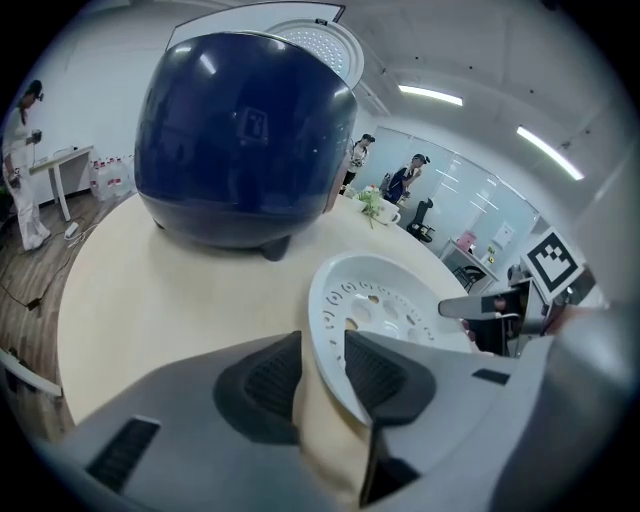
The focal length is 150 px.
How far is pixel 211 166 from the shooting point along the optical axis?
88mm

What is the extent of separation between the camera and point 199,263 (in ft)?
0.49

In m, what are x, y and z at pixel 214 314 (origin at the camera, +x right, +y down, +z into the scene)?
(-0.099, 0.052, 0.118)

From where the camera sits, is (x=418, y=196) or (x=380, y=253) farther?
(x=418, y=196)

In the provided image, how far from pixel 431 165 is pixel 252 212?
13.422 feet

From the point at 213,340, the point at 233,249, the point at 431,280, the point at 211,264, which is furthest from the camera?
the point at 431,280

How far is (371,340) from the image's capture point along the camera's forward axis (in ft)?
0.28

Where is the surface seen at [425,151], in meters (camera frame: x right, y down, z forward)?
(2.389, -2.451, 2.600)

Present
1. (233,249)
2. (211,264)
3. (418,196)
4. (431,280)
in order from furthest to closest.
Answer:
1. (418,196)
2. (431,280)
3. (233,249)
4. (211,264)

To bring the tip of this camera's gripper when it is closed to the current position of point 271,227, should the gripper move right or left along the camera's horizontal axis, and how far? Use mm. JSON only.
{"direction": "left", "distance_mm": 59}

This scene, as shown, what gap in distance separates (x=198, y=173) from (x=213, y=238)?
2.81 inches

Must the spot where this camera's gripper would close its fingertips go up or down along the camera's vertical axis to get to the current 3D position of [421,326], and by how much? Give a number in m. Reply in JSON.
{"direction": "down", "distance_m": 0.031}

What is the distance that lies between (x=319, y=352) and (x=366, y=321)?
73 mm

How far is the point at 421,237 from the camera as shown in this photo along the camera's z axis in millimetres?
2765

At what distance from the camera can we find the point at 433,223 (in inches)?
113.55

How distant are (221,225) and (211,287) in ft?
0.22

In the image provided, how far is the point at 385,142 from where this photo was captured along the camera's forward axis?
10.390 ft

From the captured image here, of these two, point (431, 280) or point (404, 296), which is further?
point (431, 280)

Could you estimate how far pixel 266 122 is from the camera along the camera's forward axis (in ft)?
0.27

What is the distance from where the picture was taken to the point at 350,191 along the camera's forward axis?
0.70 metres

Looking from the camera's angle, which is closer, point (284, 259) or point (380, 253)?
point (284, 259)

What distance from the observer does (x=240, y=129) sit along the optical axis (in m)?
0.08

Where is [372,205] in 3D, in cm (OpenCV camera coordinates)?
(21.1, -21.7, 58.0)

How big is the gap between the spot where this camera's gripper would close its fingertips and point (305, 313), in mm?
54

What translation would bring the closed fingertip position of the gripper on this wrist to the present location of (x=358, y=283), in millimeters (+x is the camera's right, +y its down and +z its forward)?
(34, -25, 55)

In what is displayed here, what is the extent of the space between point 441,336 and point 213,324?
27.6 centimetres

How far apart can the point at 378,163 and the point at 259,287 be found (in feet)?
14.58
